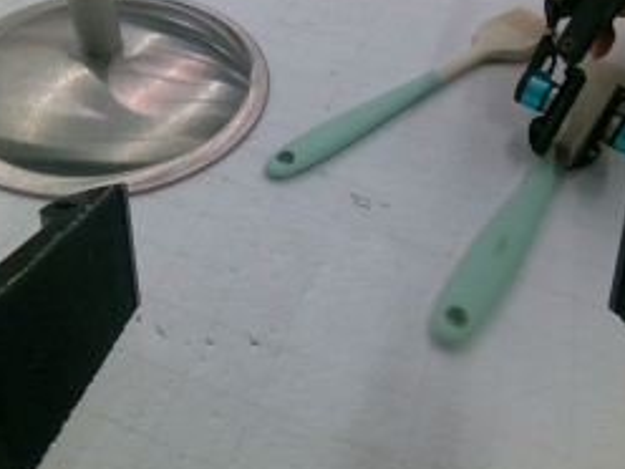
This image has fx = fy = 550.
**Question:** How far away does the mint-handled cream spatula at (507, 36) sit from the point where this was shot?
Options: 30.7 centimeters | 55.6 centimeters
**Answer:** 30.7 centimeters

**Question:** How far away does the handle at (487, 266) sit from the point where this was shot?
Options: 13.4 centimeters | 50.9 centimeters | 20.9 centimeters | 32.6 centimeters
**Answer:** 20.9 centimeters

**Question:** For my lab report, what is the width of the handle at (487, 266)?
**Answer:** 1.9 centimeters

